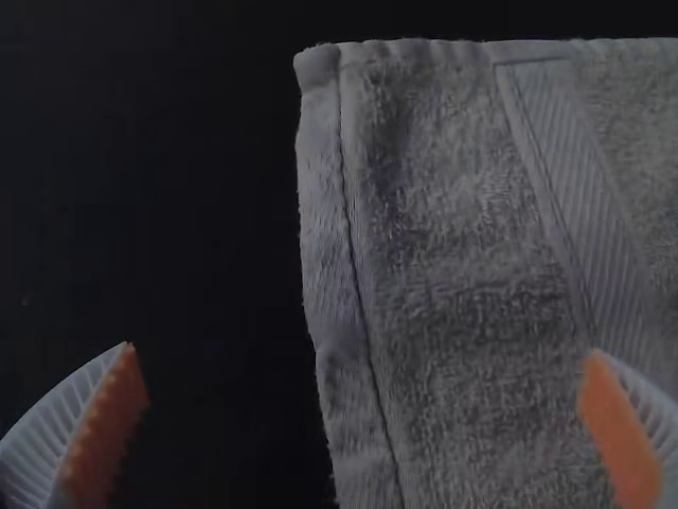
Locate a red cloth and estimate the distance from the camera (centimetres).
I'd need a view that shows the red cloth, and this one doesn't.
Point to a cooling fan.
I can't answer that: there isn't a cooling fan in the photo.
